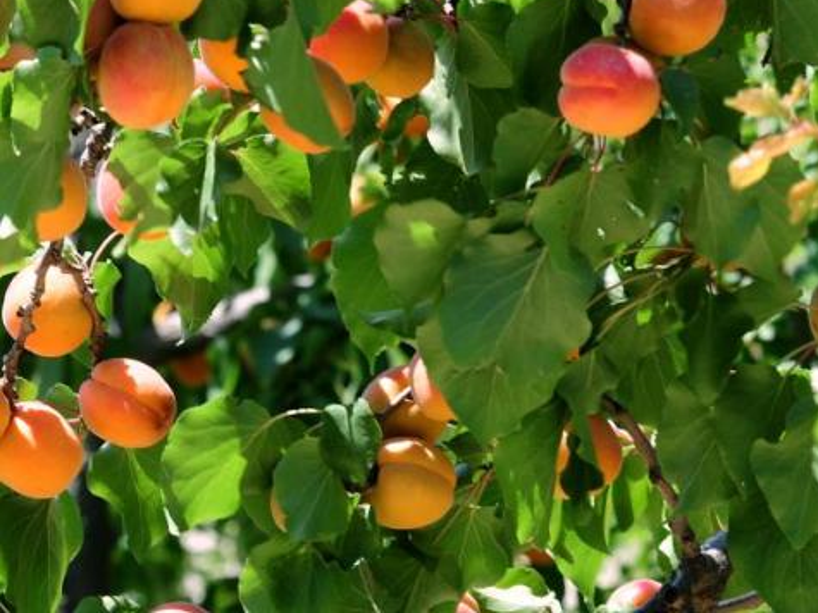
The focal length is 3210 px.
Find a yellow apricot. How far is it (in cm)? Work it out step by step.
Pixel: (128, 403)
Opposite edges: (85, 381), (171, 427)
Apparent size = √((171 − 85)² + (427 − 381)²) = 98 px
Real size ≈ 4.7 cm
Distance = focal length × real size ÷ apparent size = 3210 × 4.7 ÷ 98 = 153.9 cm
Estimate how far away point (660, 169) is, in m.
1.36
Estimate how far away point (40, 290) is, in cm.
150.5
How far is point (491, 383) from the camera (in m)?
1.43
